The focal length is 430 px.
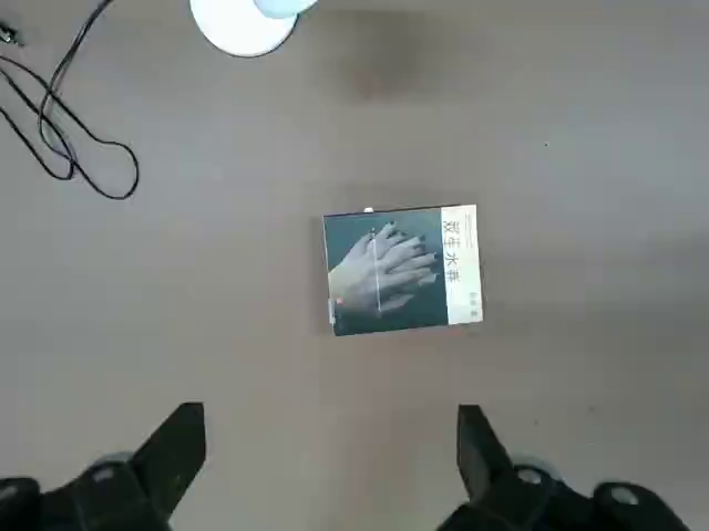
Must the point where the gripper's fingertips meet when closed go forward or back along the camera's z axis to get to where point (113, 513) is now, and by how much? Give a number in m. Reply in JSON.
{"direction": "back", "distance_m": 0.078}

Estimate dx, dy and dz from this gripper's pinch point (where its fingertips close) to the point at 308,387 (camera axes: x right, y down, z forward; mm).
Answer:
(-62, 121, 478)

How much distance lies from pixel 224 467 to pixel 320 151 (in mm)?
491

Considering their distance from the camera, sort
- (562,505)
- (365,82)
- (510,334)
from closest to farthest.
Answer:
(562,505), (365,82), (510,334)

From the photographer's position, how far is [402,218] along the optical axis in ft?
1.90

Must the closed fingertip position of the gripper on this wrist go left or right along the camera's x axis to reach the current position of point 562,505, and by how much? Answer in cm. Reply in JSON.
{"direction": "right", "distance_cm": 5.2}

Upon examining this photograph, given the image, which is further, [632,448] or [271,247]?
[632,448]

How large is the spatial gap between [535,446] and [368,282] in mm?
367

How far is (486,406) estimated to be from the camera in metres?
0.64

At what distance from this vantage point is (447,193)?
59.8cm

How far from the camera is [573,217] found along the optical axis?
1.980 ft

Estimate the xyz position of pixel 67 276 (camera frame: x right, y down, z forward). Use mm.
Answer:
(-410, 6, 604)

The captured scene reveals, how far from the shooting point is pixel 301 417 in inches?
25.21

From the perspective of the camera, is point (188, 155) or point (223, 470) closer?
point (188, 155)

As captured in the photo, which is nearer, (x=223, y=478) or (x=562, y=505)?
(x=562, y=505)

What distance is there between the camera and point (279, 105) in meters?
0.58

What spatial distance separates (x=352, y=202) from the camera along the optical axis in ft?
1.96

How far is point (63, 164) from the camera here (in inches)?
22.92

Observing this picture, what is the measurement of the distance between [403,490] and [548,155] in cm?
54.0

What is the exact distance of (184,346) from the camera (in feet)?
2.04

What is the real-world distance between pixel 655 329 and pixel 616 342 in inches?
2.36

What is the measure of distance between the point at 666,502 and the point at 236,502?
671mm

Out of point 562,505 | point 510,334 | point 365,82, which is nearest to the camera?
point 562,505

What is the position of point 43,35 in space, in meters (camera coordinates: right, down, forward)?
(-0.409, -0.309, 0.559)

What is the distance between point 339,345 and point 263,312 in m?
0.12

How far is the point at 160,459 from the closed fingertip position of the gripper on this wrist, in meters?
0.06

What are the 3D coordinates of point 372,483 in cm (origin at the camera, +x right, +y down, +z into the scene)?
(2.5, 32.7, 65.7)
